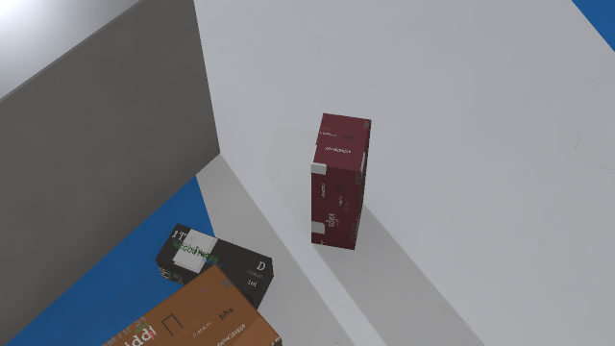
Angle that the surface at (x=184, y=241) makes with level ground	0°
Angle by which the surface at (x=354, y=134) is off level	0°
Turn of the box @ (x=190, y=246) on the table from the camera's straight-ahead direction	67°
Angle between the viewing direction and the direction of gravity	35°
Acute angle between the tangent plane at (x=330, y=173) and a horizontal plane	90°
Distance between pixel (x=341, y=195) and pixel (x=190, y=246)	3 inches
